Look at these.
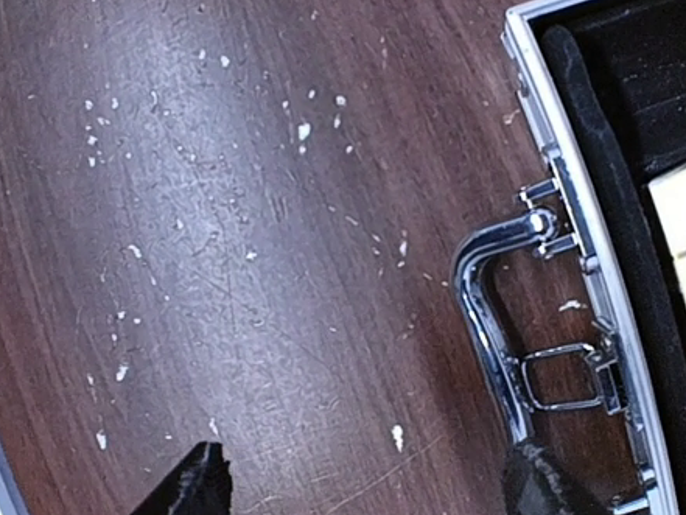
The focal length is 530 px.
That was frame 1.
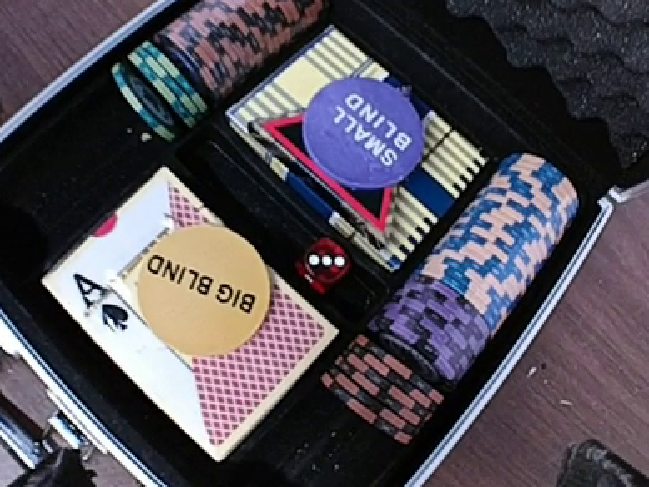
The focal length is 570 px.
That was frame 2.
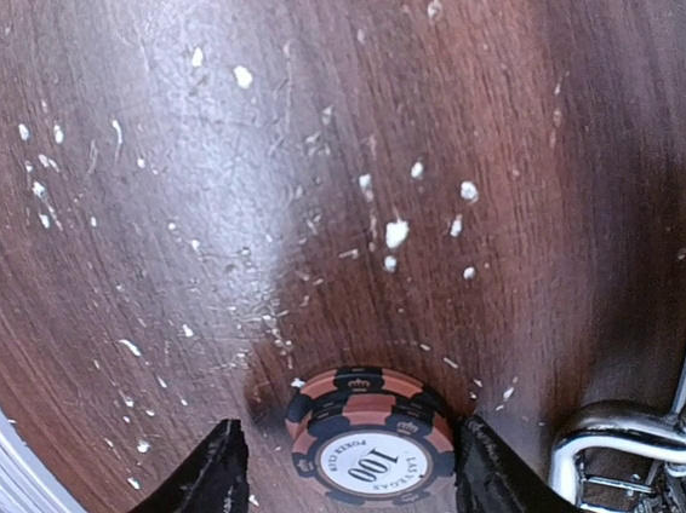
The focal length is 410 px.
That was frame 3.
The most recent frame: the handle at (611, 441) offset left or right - right 2.3 inches
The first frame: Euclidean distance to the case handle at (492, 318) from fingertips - 2.8 inches
